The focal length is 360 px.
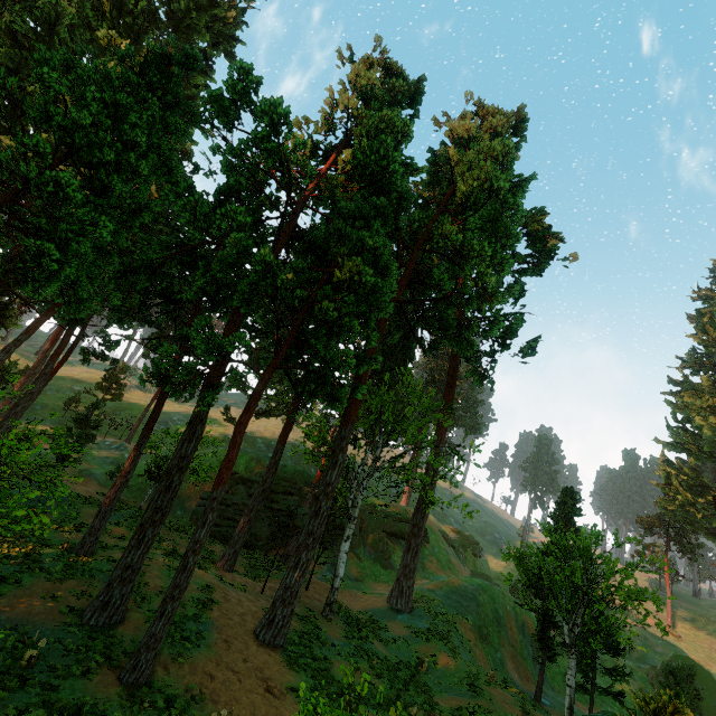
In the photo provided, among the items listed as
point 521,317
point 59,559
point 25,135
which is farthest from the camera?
point 521,317

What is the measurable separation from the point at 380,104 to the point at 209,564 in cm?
3317

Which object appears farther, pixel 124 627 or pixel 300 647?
pixel 300 647

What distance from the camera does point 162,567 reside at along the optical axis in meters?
18.7

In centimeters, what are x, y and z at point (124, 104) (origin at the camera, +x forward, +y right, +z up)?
(1427, -929, 1010)

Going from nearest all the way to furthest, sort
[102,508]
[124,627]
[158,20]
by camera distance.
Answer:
[124,627], [102,508], [158,20]

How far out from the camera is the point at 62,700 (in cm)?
962

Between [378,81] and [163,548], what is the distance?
31.9 m

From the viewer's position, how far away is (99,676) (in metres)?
10.8

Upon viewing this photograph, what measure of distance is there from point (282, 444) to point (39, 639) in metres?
17.0

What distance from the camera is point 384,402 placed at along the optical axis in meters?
27.4

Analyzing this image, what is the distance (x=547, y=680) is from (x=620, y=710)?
23.4 ft

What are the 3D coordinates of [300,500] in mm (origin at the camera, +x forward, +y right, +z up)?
(36062, -5804, -14369)

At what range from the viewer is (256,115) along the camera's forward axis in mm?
17953

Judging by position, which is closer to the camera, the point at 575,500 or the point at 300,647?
the point at 300,647

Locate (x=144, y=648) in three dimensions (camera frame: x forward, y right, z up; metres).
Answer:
(11.29, -6.72, -9.15)

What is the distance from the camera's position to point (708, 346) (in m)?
58.7

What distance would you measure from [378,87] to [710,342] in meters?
71.2

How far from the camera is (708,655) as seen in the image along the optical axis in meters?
49.0

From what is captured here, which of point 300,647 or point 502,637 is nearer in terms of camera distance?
point 300,647

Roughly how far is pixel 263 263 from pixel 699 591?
366ft

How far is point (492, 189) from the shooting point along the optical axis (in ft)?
76.0

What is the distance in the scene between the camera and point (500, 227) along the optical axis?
1045 inches
